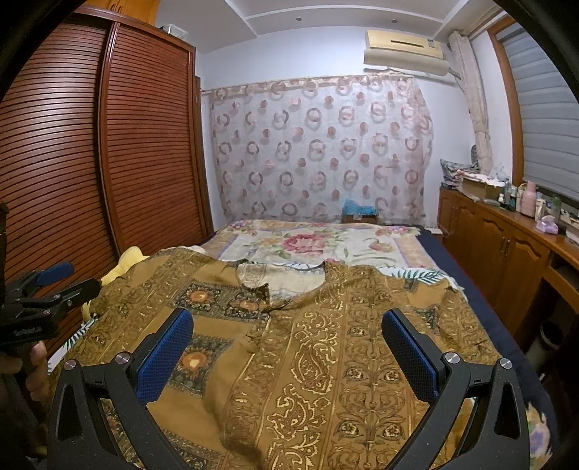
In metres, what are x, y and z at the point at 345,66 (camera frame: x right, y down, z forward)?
(0.512, -1.646, 1.555)

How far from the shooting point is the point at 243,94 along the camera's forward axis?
1.840 meters

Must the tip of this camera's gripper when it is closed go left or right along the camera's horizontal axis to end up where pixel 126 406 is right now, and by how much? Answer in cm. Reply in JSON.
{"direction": "left", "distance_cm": 4.6}

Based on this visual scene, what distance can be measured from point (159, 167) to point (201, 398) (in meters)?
1.112

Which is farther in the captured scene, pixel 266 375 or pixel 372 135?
pixel 372 135

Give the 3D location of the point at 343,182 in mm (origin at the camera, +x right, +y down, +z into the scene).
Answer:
(490, -587, 2003)

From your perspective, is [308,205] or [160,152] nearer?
[160,152]

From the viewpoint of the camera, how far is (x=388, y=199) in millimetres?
1936

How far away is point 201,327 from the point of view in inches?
12.01

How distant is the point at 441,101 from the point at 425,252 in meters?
1.597

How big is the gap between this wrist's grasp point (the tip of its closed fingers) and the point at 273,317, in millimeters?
204

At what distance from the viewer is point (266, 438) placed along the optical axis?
0.149m

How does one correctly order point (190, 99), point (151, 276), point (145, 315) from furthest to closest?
1. point (190, 99)
2. point (151, 276)
3. point (145, 315)

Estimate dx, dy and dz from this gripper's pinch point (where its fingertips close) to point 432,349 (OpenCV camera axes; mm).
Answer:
(54, 3, -61)

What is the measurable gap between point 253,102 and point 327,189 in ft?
3.685

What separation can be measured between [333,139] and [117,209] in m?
1.780

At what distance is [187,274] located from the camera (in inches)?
17.16

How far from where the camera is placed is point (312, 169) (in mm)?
2019

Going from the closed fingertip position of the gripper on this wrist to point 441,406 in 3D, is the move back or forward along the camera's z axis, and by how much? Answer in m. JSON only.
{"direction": "back", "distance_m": 0.088}

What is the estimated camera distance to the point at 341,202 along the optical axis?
2.065 metres

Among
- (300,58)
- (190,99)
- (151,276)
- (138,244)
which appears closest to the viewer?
(151,276)

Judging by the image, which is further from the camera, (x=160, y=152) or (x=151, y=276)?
(x=160, y=152)

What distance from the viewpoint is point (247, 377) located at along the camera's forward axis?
21.7 centimetres

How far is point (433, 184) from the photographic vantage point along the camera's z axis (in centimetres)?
179.2

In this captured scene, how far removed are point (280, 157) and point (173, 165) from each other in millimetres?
1164

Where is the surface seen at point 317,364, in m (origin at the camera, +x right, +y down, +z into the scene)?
(0.032, 0.134, 0.237)

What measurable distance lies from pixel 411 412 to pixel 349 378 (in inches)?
3.17
